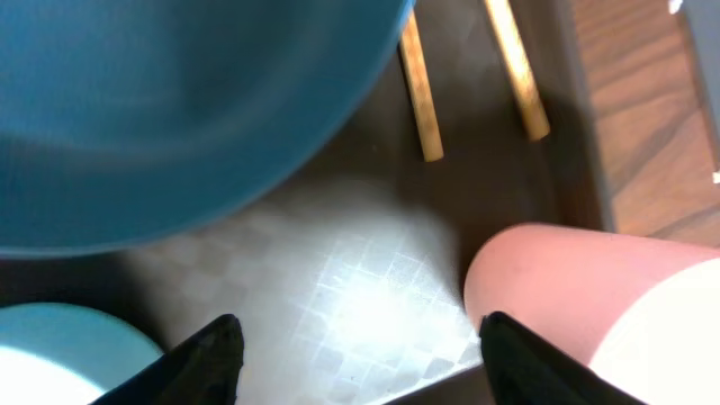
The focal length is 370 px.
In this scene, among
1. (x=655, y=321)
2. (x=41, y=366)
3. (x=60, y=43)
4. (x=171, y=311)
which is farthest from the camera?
(x=171, y=311)

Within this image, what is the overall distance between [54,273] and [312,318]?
0.10 m

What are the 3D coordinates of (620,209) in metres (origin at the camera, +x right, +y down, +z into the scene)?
(0.118, 0.003, 0.167)

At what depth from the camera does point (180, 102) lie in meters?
0.13

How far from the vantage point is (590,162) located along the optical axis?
15.8 centimetres

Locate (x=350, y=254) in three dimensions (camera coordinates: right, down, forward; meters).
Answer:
(-0.005, 0.021, 0.152)

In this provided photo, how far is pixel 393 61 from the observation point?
0.455ft

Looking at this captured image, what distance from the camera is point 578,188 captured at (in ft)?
0.52

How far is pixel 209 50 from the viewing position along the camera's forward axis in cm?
13.0

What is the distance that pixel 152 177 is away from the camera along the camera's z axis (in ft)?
0.38

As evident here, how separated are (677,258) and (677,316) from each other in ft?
0.04

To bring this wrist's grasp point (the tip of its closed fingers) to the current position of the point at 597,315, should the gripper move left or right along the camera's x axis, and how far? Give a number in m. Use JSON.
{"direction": "right", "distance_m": 0.055}

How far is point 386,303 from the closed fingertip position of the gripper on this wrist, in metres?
0.06

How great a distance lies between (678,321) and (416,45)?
113 millimetres

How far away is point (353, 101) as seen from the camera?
9.3 centimetres

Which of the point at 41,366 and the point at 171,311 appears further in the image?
the point at 171,311

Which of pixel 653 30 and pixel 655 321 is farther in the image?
pixel 653 30

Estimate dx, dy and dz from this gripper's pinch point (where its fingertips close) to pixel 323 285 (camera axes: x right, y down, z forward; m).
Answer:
(-0.015, 0.001, 0.057)

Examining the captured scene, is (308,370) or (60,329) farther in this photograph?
(308,370)

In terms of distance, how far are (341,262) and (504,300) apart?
0.211 feet

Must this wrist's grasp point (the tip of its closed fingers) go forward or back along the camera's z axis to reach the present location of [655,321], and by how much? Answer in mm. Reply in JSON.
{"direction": "back", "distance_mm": 17}

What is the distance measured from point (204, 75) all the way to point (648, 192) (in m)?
0.20

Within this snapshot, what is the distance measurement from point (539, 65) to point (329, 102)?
0.313 feet

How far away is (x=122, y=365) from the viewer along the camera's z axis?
11.7 centimetres

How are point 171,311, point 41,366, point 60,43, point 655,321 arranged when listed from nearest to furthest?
1. point 655,321
2. point 41,366
3. point 60,43
4. point 171,311

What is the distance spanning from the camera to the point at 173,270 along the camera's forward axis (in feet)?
0.47

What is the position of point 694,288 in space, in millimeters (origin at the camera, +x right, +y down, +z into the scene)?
(71, 18, 78)
